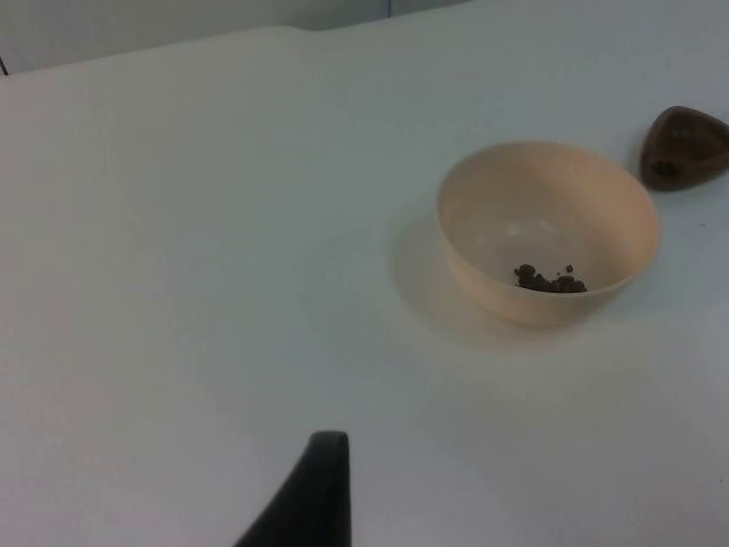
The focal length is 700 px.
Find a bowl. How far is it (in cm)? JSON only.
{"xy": [548, 205], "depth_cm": 52.4}
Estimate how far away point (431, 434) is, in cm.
43.2
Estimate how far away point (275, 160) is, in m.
0.597
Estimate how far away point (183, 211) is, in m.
0.556
